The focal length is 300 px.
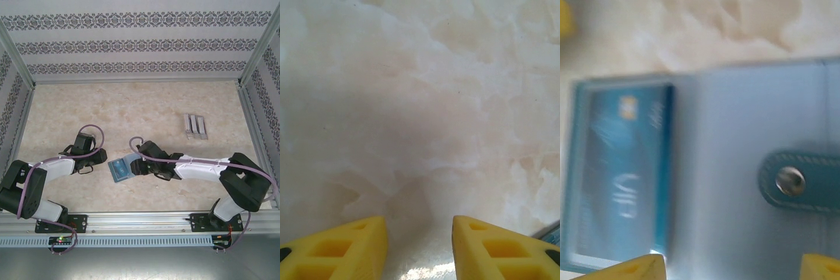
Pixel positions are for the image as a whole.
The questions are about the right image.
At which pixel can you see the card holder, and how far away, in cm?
(724,191), 13.0 cm

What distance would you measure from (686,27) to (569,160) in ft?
0.32

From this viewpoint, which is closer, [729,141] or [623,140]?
[729,141]

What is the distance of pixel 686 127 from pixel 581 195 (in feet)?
0.23

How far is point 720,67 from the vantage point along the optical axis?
0.15 m

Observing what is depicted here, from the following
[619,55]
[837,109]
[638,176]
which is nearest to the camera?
[837,109]

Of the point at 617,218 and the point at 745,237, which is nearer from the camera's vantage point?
the point at 745,237

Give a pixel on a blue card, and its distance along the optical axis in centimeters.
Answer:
(625, 183), 15.2 centimeters

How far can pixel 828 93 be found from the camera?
0.12 m

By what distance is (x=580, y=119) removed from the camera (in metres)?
0.17

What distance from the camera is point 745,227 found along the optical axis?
12.3 cm

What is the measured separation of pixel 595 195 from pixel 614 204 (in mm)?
14

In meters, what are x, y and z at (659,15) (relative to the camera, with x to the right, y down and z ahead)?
(-0.021, -0.067, 0.167)

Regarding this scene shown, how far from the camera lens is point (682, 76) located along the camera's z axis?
0.15 metres

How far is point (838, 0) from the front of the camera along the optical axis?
4.90 inches

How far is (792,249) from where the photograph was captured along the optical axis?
111mm

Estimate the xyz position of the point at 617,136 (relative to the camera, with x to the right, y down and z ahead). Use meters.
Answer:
(-0.041, -0.002, 0.155)

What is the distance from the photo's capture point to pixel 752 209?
122 millimetres

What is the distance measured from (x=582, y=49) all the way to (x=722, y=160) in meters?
0.12
